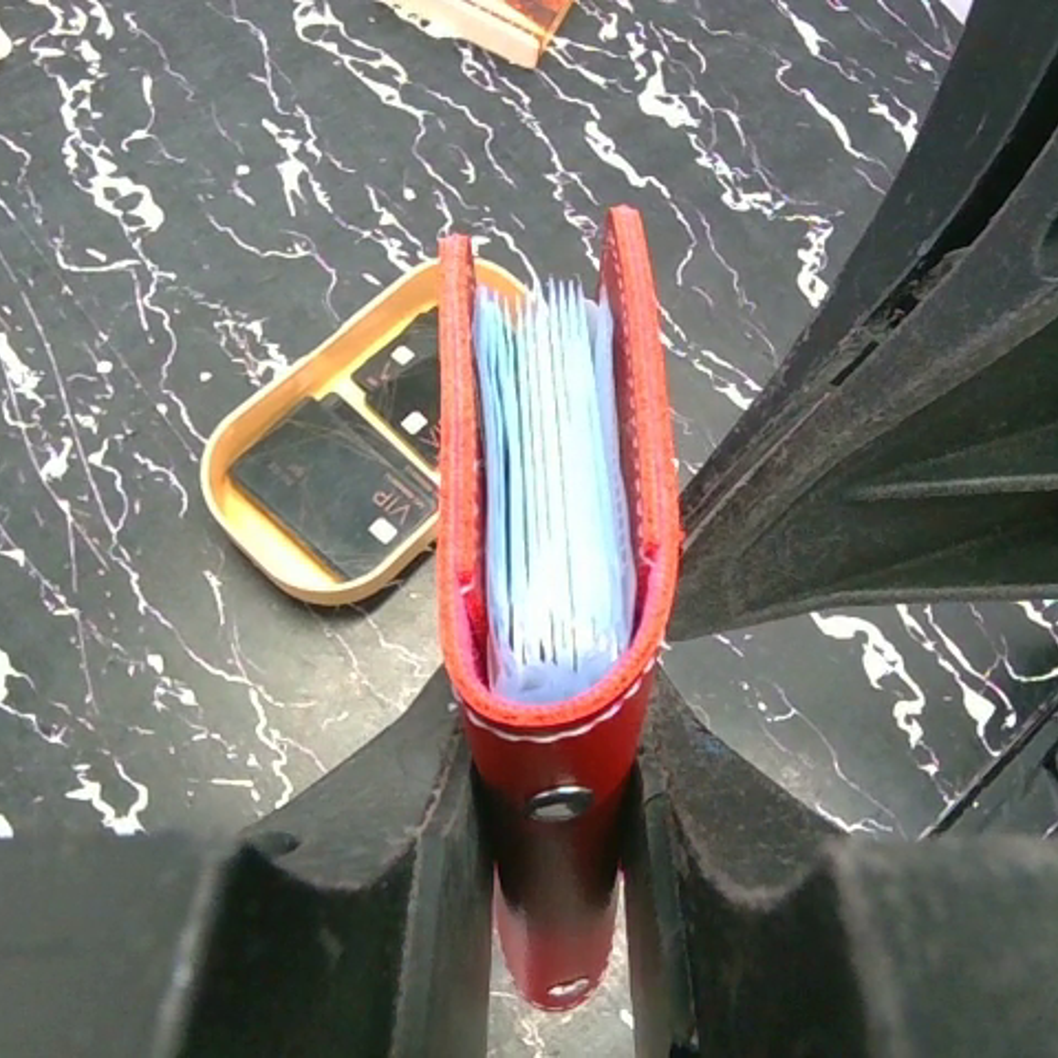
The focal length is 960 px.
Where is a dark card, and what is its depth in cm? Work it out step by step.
Location: (325, 472)
Edge pixels: (276, 427), (401, 545)
Size in pixels = sqrt((401 - 276)^2 + (545 - 427)^2) = 172 px
Physical size ≈ 8.4 cm
Depth = focal length * physical size / size in pixels = 960 * 8.4 / 172 = 46.9 cm
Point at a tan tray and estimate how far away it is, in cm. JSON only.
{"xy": [311, 380], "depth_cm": 47.5}
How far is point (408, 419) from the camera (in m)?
0.487
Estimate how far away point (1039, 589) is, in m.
0.145
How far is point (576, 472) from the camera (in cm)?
10.1
